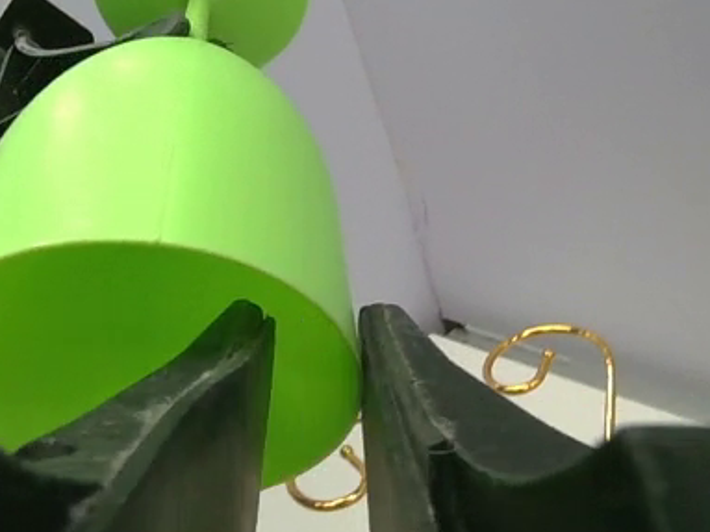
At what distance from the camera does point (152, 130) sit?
136 millimetres

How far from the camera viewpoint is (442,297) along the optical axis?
104.5 centimetres

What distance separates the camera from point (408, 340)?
12.0 cm

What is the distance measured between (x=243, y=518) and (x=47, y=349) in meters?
0.051

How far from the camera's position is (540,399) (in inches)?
33.04

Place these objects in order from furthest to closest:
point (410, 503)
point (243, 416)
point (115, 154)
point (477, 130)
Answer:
point (477, 130), point (115, 154), point (243, 416), point (410, 503)

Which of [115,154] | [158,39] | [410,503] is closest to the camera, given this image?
[410,503]

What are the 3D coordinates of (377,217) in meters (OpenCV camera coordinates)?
(0.029, -0.064, 0.959)

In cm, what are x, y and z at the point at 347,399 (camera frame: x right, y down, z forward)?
(-0.2, 2.6, 14.2)

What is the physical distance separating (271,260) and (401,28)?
73.7 centimetres

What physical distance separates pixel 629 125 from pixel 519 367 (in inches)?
14.09

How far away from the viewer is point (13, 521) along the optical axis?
0.037 meters

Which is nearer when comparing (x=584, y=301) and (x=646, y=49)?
(x=646, y=49)

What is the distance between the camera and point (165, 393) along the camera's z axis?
0.309 ft

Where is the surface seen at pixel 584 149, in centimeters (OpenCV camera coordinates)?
(22.5, -11.5, 71.6)

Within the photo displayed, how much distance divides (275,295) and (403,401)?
0.135 feet

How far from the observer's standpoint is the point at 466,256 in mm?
952

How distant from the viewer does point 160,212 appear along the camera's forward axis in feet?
0.392

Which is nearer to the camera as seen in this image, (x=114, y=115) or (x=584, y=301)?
(x=114, y=115)

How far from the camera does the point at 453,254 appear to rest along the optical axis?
0.971 meters

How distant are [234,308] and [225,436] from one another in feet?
0.144

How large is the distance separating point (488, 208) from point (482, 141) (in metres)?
0.090

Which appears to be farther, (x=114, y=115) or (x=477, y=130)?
(x=477, y=130)
